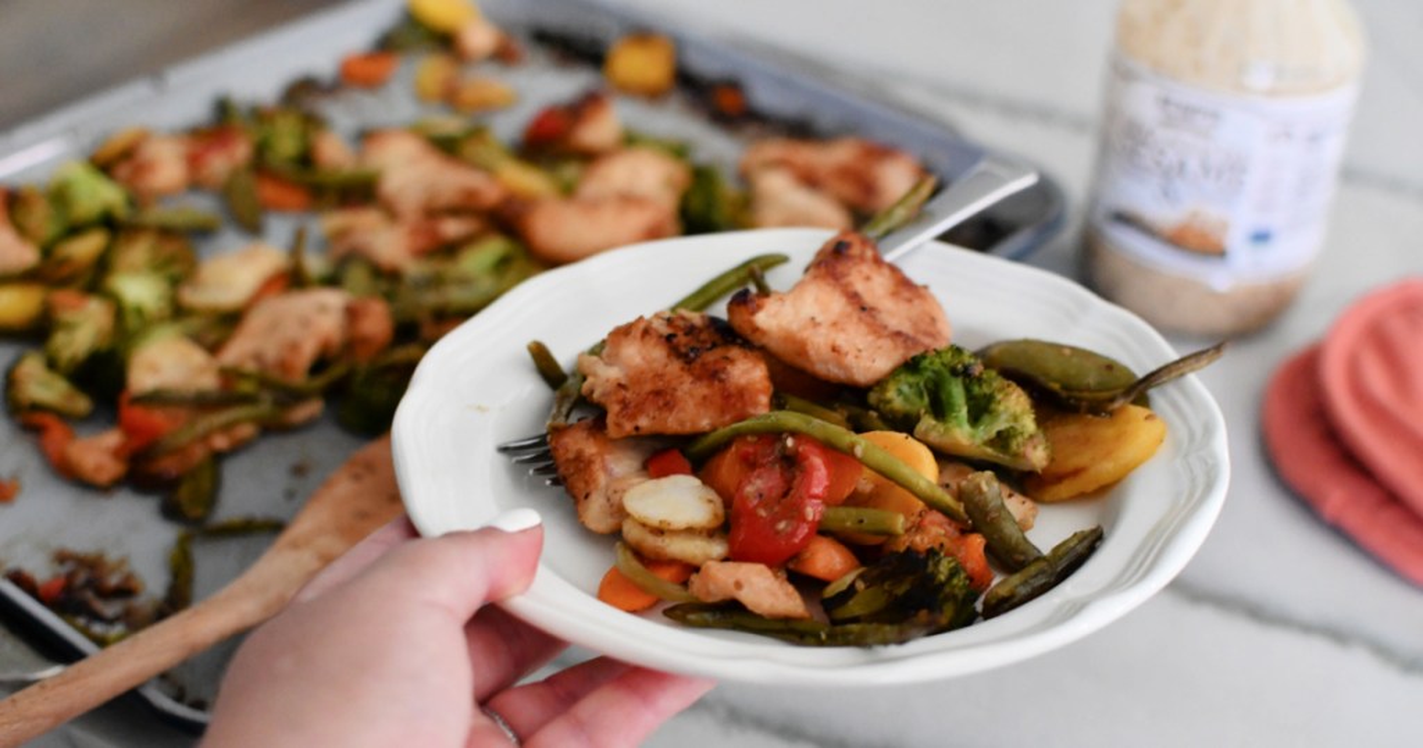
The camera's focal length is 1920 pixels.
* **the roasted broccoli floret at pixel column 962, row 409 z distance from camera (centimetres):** 54.3
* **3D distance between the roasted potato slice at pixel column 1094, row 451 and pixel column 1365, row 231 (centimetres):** 34.2
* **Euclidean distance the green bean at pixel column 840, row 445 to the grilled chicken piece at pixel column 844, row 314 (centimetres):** 5.4
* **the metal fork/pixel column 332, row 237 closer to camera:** metal fork
